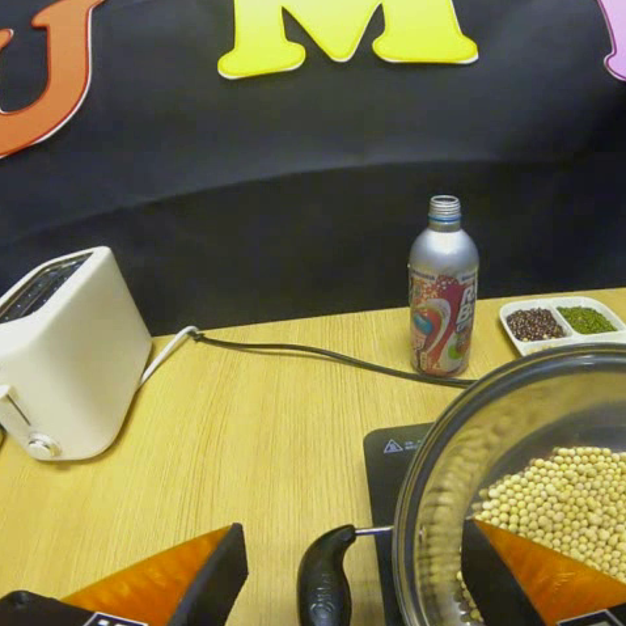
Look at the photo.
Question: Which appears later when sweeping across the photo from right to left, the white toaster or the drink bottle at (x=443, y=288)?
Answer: The white toaster

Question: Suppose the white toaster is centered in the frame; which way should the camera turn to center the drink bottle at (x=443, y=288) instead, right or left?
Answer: Right

